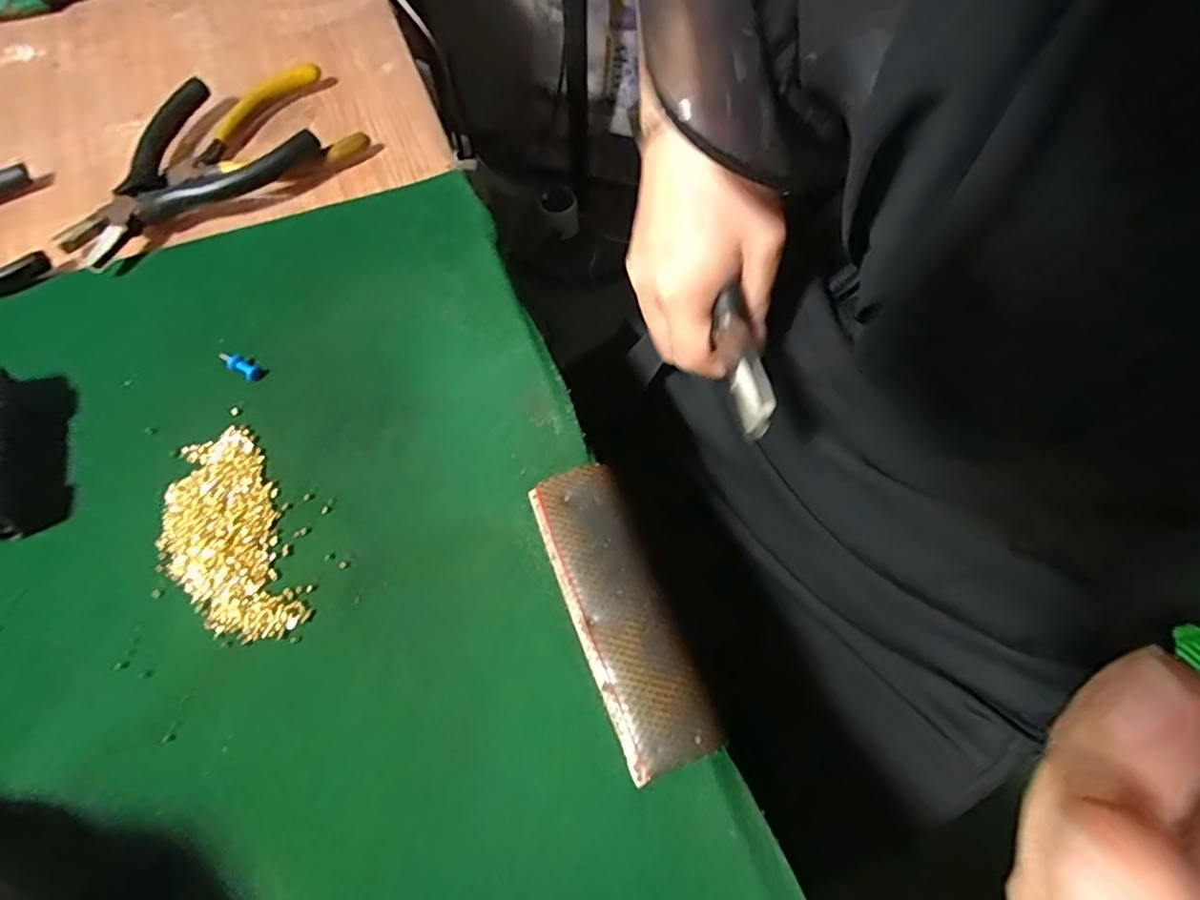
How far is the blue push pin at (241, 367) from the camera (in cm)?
27.6
